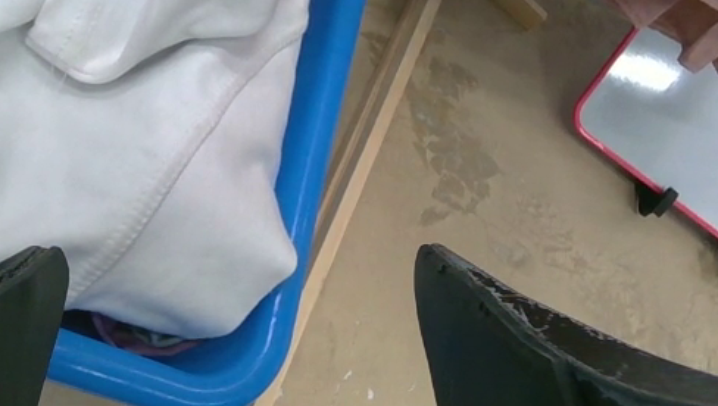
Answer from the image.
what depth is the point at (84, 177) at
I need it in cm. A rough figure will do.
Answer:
22
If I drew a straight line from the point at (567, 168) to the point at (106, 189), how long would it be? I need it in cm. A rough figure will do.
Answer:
52
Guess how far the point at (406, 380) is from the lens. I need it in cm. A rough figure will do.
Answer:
47
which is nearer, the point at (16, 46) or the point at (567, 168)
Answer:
point at (16, 46)
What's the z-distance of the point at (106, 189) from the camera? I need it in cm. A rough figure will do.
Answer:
22
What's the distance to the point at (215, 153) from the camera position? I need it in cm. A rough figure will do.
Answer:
25
